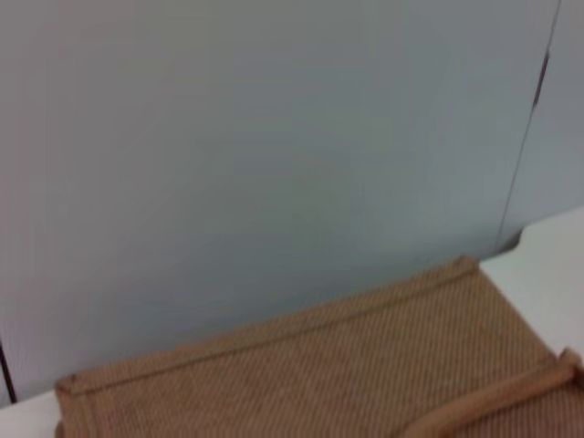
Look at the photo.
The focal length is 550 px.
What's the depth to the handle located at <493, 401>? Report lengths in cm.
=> About 33.1 centimetres.
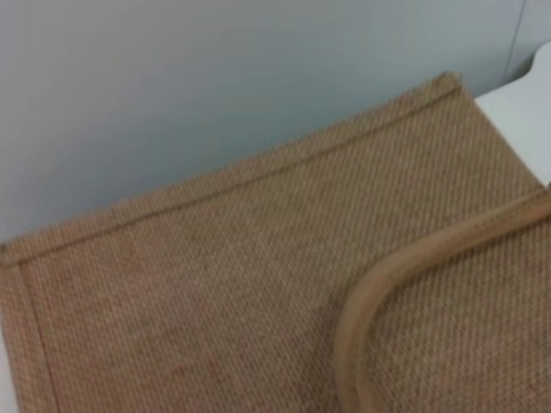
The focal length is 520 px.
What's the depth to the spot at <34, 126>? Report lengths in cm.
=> About 26.9 centimetres.
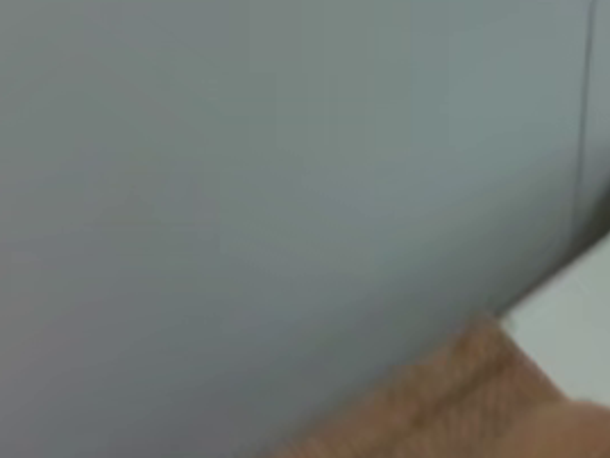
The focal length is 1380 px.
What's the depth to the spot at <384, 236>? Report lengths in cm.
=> About 43.2 centimetres.
